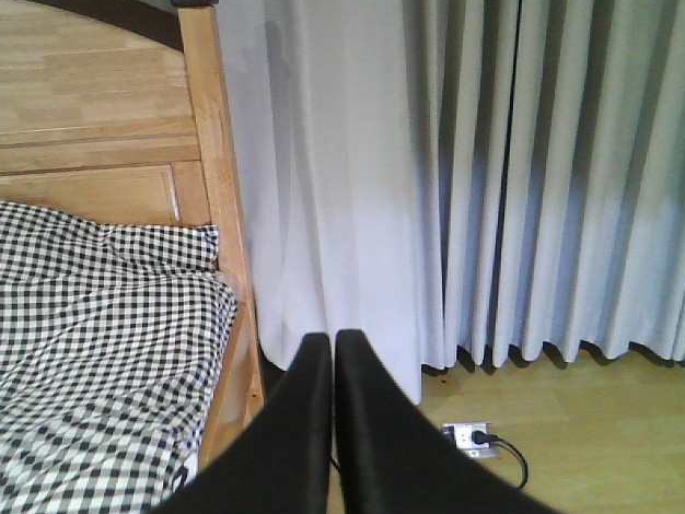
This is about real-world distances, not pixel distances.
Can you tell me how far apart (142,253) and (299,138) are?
0.406 metres

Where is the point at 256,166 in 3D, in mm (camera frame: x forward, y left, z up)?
(1230, 196, 206)

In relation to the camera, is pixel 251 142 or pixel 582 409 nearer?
pixel 251 142

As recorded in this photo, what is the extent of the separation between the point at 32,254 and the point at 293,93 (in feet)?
1.966

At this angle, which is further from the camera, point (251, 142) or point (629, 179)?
point (629, 179)

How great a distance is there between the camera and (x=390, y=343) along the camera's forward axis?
1.341 meters

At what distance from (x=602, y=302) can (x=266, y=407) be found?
166.3 centimetres

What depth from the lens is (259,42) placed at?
1.149 metres

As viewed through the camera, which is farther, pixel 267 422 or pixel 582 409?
pixel 582 409

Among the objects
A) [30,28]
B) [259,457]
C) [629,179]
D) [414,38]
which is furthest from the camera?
[629,179]

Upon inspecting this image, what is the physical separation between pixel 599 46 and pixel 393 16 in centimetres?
51.8

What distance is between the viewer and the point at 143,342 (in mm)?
891

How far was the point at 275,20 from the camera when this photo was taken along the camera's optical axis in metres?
1.124

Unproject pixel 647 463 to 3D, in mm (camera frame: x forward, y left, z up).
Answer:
(1294, -697, -472)

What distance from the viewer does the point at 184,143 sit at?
3.559 feet

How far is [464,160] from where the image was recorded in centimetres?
132.2

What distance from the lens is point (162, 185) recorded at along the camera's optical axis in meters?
1.119

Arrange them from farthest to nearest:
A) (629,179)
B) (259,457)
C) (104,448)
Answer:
(629,179) → (104,448) → (259,457)

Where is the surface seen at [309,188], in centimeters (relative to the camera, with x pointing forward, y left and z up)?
(118.5, 7.3, 15.0)

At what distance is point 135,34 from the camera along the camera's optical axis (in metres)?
1.001

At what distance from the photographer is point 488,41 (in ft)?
4.090

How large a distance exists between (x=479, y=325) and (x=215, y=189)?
827 mm
